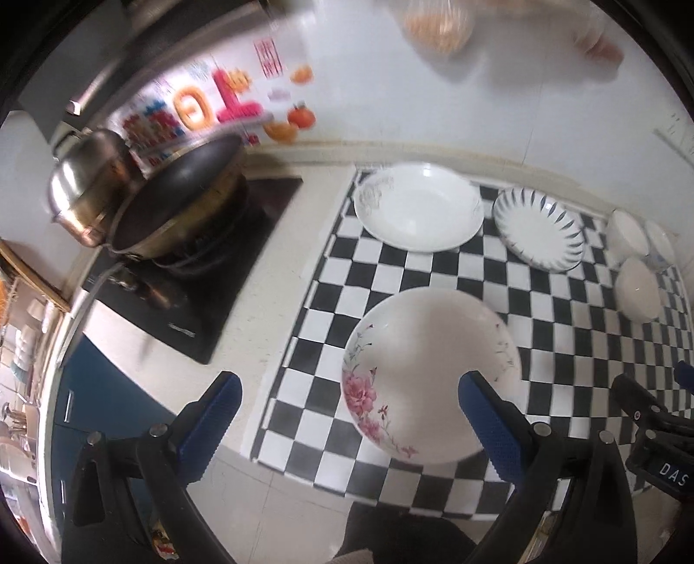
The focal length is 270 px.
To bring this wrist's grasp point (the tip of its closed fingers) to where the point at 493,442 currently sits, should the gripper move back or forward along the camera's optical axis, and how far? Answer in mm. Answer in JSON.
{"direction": "back", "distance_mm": 53}

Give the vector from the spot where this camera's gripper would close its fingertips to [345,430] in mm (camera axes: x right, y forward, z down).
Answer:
(-3, 143, 121)

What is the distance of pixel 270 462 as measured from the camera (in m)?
0.264

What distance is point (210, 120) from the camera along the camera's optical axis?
447mm

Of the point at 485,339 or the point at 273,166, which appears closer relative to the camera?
the point at 485,339

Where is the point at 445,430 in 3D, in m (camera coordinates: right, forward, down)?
(0.106, 0.252, 0.152)

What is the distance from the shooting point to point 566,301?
0.296m

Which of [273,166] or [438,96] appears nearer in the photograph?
[438,96]

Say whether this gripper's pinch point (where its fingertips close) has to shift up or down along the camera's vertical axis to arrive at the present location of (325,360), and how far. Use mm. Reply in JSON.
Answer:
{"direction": "down", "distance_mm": 49}

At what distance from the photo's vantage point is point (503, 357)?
0.271 m

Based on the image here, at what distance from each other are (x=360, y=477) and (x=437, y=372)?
15.0 cm

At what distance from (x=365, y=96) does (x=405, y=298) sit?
0.325m

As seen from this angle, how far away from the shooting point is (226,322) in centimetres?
36.7

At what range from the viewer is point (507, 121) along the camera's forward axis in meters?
0.293

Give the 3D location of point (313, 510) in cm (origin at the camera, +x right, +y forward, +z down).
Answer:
(-13.4, 75.9, 83.0)

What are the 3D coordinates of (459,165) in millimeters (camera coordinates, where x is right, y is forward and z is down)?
(197, 411, -225)

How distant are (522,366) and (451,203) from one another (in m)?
0.275

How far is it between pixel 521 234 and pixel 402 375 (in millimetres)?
290

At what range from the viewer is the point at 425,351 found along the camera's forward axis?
30.1 cm

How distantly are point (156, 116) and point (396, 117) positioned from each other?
1.925 ft

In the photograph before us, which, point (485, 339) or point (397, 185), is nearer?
point (485, 339)

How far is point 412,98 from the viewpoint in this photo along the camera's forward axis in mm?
325

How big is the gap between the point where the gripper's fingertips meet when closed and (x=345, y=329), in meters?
0.205

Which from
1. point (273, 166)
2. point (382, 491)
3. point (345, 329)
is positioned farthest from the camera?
point (273, 166)

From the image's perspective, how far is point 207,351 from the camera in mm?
349

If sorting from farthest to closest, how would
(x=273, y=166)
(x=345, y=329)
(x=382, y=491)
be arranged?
(x=273, y=166), (x=345, y=329), (x=382, y=491)

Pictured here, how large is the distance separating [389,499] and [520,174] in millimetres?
524
